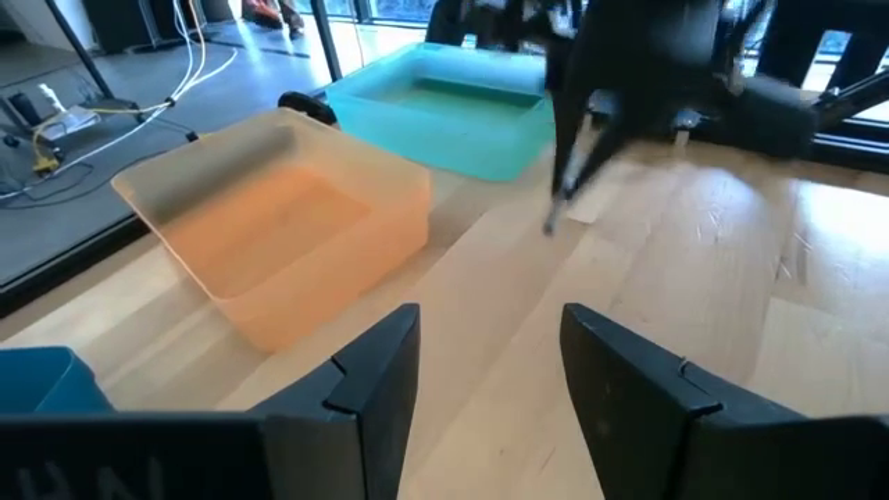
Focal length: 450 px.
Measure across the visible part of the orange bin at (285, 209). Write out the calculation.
Physical span ~ 19.2 cm
Opposite edges: (194, 277), (353, 138)
Apparent span = sqrt((353 - 194)**2 + (277 - 138)**2) = 211 px
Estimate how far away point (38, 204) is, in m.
2.35
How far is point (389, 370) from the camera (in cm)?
7.4
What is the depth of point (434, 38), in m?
2.52
